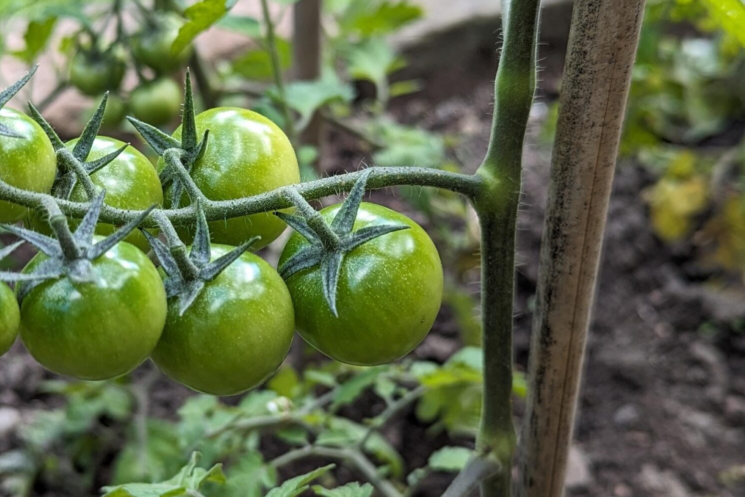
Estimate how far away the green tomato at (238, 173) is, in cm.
43.7
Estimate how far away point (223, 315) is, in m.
0.423
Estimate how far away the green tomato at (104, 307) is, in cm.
41.4
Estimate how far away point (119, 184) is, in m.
0.430
